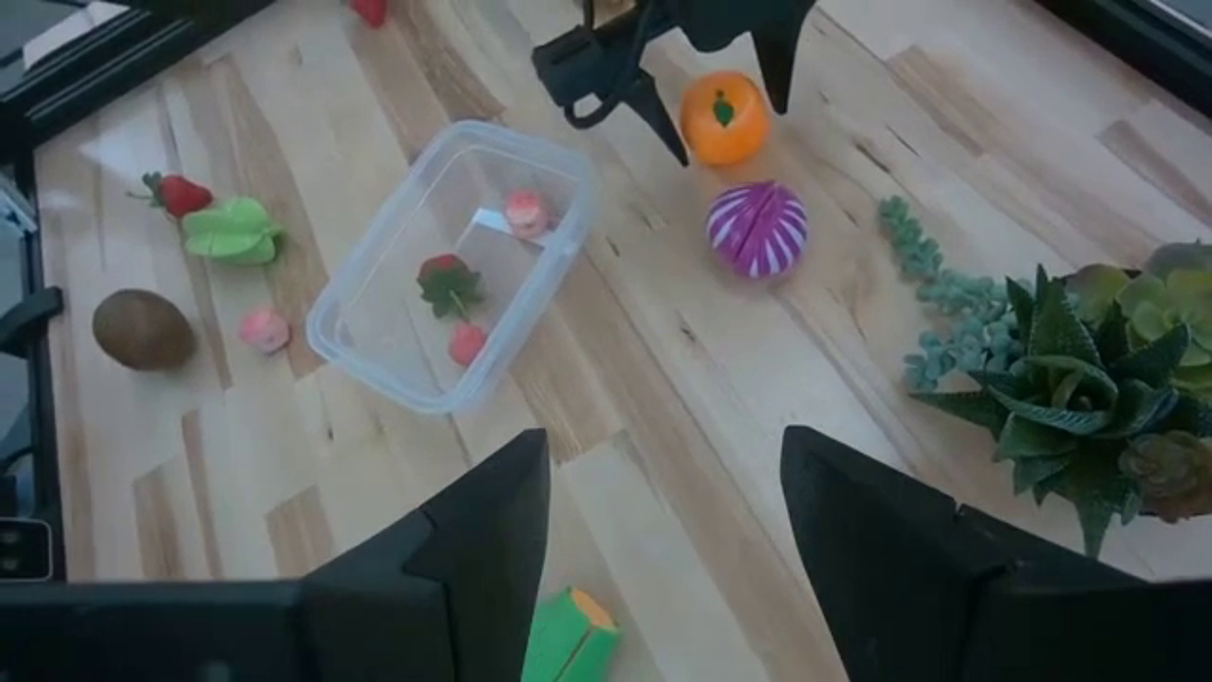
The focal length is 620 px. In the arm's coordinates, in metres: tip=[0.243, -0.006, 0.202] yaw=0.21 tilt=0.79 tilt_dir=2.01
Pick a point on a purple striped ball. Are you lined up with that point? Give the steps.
Purple striped ball: at (754, 218)
Going straight down, the gripper lands at: (731, 551)
Offset right in the image ≈ 0.027 m
Offset up in the image ≈ 0.163 m
Image right, in the arm's axes = (cos(yaw), sin(yaw)) = (cos(0.21), sin(0.21)) = (0.978, 0.208)
Image up, in the arm's axes = (-sin(yaw), cos(yaw)) = (-0.208, 0.978)
Move = offset right · image right + offset up · image up = 0.027 · (0.978, 0.208) + 0.163 · (-0.208, 0.978) = (-0.007, 0.165) m
Target = tip + move = (0.243, -0.006) + (-0.007, 0.165) = (0.236, 0.159) m
Length of the move = √((-0.007)² + 0.165²) = 0.165 m
Lined up (within 0.02 m)? 0.165 ≥ 0.02, so no
